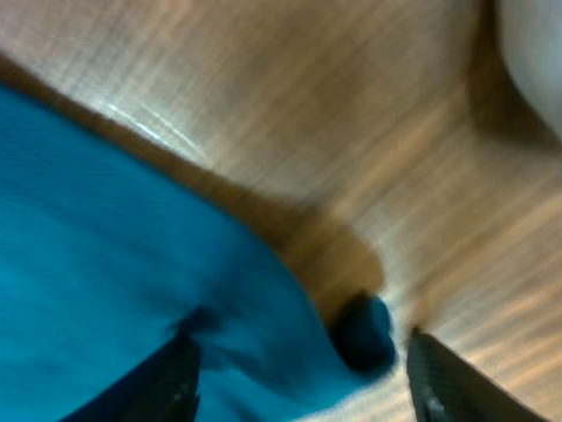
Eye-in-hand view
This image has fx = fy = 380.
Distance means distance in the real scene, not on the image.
If I drew a straight line from the spot at pixel (495, 261) to the spot at pixel (456, 83), how long would it be?
=> Around 0.041 meters
What distance separates the spot at pixel (495, 261) from the camera?
=> Around 0.080 meters
What's the distance to the spot at pixel (101, 49) from the camera position?
=> Around 0.065 meters
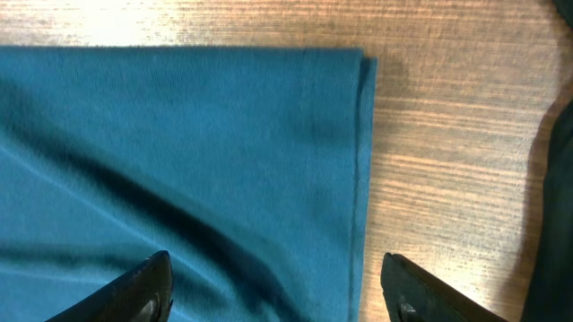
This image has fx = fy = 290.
If I drew a straight line from the spot at pixel (228, 225) to the spot at pixel (379, 248), how long would it be?
=> Around 0.083 meters
What distance separates the spot at pixel (257, 48) from the camera?
=> Around 0.137 meters
What's the distance to the spot at pixel (203, 198) from the camera position?
=> Around 0.164 meters
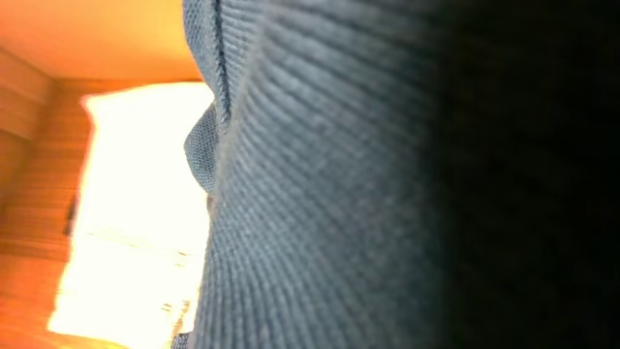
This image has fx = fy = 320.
If I drew a straight line from the spot at pixel (157, 74) to the spot at pixel (117, 258), how long would it be?
=> Around 0.264 meters
What distance separates the spot at pixel (148, 166) from the camera?
=> Around 0.379 meters
What's the distance to the spot at pixel (157, 74) from the camera position?
=> Around 0.455 meters
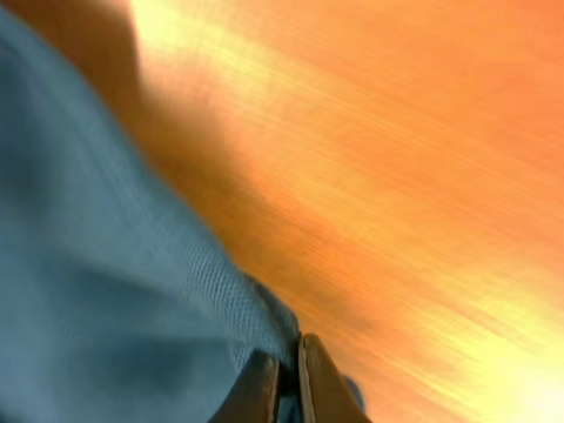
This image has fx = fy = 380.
If I drew a straight line from the spot at pixel (402, 178) to the spot at pixel (388, 367), how long would it be?
=> Around 0.099 meters
What distance separates the spot at pixel (388, 367) from the camera?
=> Around 0.196 meters
What's the distance to the spot at pixel (309, 216) from the camera position?
=> Around 0.206 meters
